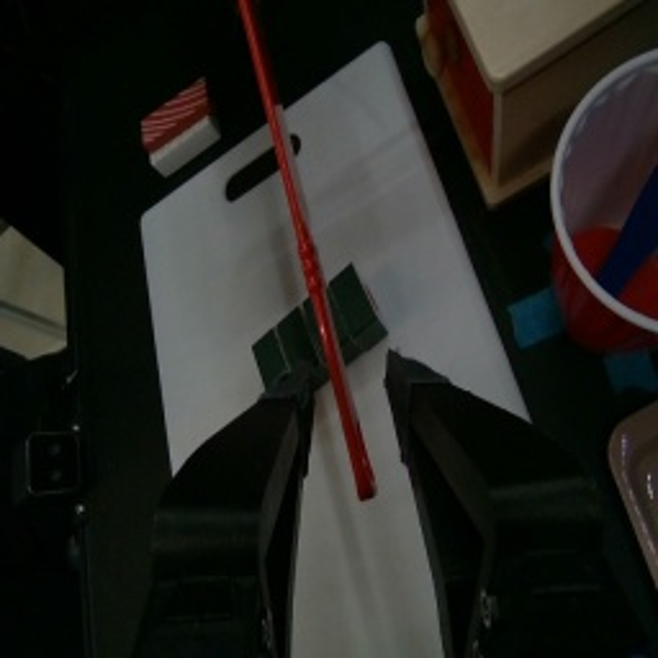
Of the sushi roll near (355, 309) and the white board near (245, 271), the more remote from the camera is the white board.
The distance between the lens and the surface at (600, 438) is 24.6 centimeters.
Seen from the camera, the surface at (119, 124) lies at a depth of 46.5 centimeters.
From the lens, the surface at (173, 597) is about 7.0 centimeters away.
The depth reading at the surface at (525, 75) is 20.5 centimeters.
